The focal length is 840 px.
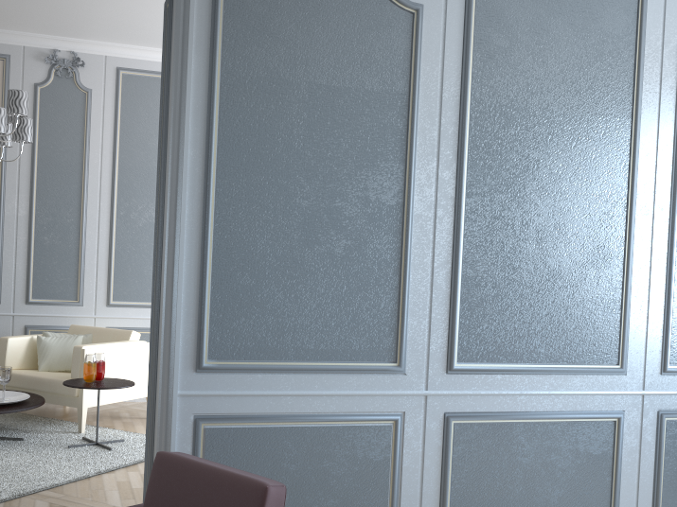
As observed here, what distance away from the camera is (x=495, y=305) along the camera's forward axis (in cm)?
341

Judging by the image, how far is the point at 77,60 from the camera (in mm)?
6383

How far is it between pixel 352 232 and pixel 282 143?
1.41 feet

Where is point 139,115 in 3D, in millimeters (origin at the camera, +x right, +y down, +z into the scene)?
(-1540, -1065, 6526)

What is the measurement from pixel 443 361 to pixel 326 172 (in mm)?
887

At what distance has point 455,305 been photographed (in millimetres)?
3342

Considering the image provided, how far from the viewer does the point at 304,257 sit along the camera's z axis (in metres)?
3.16

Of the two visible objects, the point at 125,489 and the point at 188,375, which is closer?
the point at 188,375

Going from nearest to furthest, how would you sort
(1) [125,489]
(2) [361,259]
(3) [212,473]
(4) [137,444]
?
(3) [212,473] < (2) [361,259] < (1) [125,489] < (4) [137,444]

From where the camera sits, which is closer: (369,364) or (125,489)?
(369,364)

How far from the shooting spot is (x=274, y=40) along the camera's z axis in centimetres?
312

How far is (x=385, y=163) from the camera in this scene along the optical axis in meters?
3.26

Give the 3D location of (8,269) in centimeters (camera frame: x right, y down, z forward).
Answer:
(-246, 12, 623)

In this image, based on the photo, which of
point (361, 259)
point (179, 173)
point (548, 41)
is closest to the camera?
point (179, 173)

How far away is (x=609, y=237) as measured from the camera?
3.58 m

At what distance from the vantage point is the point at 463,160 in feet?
11.0

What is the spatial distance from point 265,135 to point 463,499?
165 cm

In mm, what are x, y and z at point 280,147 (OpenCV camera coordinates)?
(-215, -395, 3132)

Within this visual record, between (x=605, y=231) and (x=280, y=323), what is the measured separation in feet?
4.79

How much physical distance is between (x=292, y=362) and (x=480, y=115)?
1.24 metres

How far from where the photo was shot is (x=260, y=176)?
3.11 m

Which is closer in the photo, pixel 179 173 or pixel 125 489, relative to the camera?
pixel 179 173

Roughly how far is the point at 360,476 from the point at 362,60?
160cm
